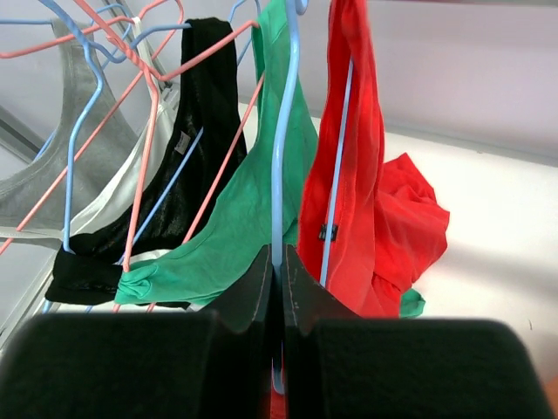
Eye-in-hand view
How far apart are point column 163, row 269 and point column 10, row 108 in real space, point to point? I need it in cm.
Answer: Approximately 42.2 centimetres
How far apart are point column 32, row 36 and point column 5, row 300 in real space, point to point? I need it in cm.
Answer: Approximately 48.7 centimetres
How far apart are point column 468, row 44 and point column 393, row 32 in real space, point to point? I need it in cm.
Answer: Approximately 11.0 centimetres
